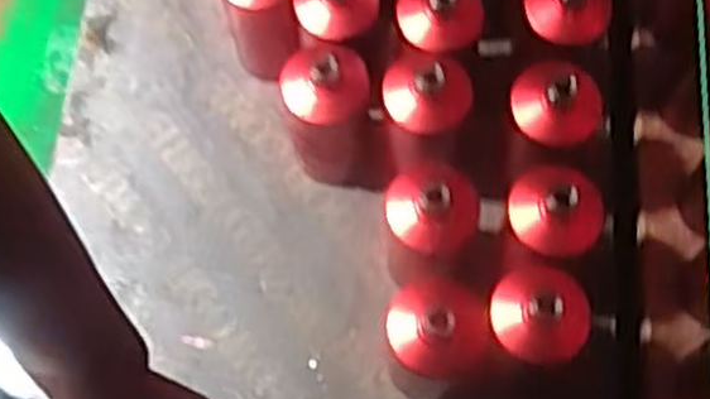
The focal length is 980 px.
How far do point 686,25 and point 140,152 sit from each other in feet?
2.000

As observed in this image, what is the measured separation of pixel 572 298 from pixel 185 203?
1.420 feet

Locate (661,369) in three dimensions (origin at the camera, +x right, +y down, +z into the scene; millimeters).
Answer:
(295, 162, 966)

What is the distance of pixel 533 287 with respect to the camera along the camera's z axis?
854 mm

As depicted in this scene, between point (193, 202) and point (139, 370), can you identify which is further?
point (193, 202)

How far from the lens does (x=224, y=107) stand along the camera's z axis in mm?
1087

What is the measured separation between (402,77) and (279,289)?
0.868 feet

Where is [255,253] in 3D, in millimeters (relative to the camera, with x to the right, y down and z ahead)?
(-105, 56, 1034)

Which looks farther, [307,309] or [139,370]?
[307,309]

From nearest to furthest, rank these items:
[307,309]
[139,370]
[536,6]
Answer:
[139,370] < [536,6] < [307,309]

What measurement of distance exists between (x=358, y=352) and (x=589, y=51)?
40.8cm

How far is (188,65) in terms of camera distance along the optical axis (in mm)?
1101

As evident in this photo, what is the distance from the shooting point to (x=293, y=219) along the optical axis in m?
1.049

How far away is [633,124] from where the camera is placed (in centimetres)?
105.7

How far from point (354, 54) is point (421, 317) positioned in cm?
25.2

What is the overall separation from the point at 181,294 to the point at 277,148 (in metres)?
0.186

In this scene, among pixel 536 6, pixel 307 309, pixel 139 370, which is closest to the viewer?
pixel 139 370

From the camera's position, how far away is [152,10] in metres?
1.124

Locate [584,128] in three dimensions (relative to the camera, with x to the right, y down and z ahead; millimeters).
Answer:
(206, -65, 880)

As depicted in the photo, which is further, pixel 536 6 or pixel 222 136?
pixel 222 136

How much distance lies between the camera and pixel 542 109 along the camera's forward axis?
0.887 m

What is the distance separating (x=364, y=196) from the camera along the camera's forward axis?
1044 millimetres

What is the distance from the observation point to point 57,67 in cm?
120.6
